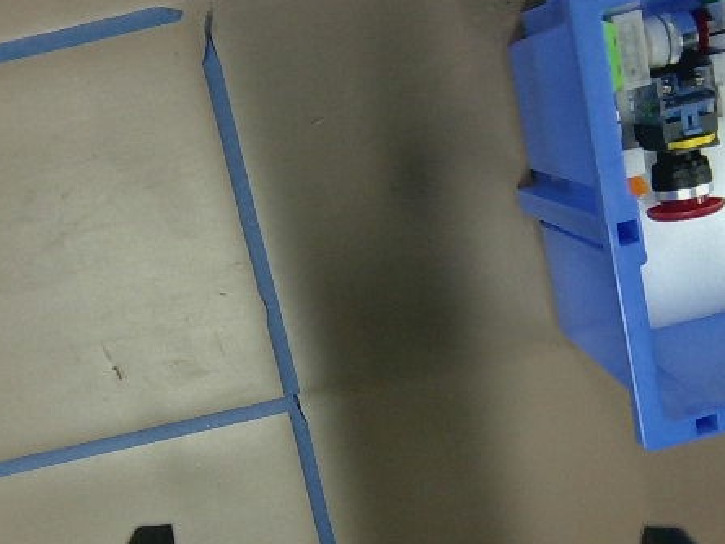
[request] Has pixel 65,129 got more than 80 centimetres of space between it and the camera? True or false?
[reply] false
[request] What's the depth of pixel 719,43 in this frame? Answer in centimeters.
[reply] approx. 38.7 centimetres
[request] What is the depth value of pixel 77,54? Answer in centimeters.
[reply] approx. 41.2 centimetres
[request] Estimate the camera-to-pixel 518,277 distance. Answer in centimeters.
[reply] approx. 46.0 centimetres
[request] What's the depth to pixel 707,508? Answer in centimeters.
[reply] approx. 50.2 centimetres
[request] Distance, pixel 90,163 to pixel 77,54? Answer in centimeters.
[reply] approx. 5.9 centimetres
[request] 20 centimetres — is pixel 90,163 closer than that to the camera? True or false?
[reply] false
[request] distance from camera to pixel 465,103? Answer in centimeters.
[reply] approx. 43.7 centimetres
